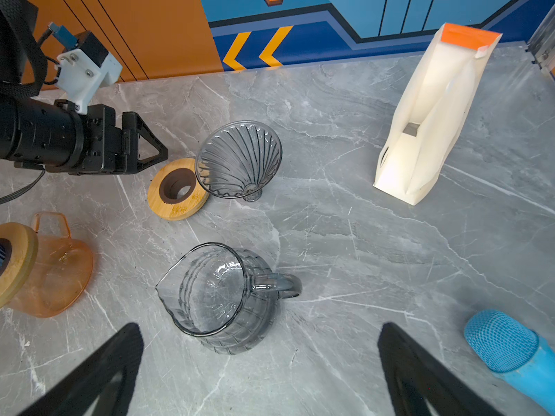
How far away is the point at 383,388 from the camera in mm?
242

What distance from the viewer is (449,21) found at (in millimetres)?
418

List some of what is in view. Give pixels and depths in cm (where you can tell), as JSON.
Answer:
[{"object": "glass dripper", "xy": [239, 158]}, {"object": "orange carafe", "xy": [54, 274], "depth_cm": 33.9}, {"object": "wooden collar", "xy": [16, 274], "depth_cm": 23.6}, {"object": "glass pitcher", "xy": [223, 299]}]

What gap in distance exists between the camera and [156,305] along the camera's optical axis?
304mm

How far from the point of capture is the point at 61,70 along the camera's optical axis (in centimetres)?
23.2

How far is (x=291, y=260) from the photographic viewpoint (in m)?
0.305

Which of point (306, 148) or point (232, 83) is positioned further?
point (232, 83)

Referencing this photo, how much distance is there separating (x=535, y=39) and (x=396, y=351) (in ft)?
1.986

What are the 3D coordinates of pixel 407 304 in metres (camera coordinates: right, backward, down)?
(0.141, -0.269, 0.099)

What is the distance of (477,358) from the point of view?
243 mm

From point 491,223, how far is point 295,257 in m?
0.234

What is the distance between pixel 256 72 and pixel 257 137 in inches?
9.54

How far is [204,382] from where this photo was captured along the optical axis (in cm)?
26.2

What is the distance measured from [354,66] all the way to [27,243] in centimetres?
55.2

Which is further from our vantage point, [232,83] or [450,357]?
[232,83]

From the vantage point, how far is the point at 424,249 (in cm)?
29.0

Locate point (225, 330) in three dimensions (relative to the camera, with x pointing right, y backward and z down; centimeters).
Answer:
(-4.4, -19.9, 9.7)

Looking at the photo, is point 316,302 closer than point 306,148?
Yes
